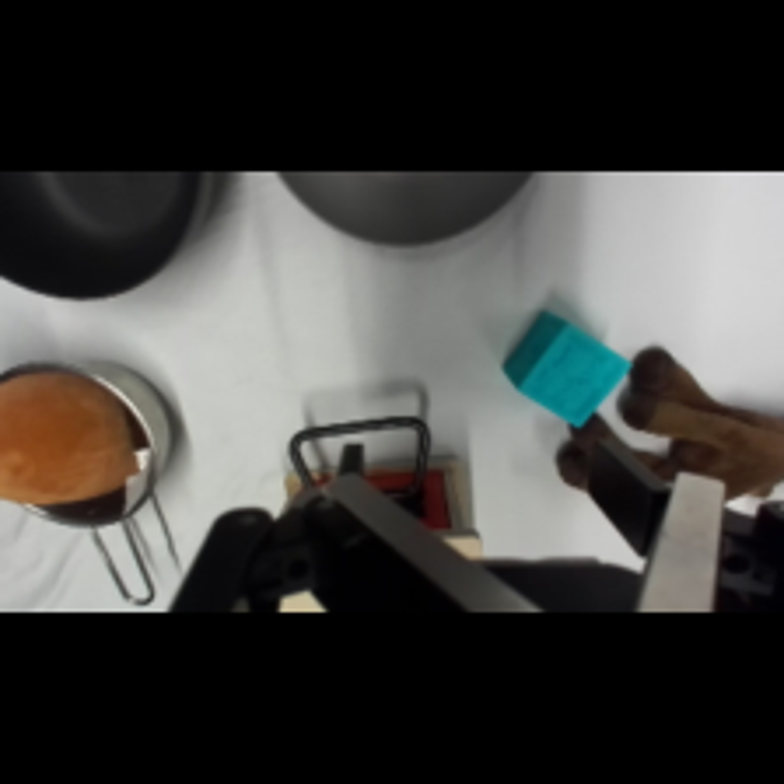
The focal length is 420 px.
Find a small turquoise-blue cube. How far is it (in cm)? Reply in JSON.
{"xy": [561, 369], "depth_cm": 28.5}
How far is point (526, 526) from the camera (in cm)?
38.2
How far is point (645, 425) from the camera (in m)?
0.317
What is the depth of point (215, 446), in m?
0.363
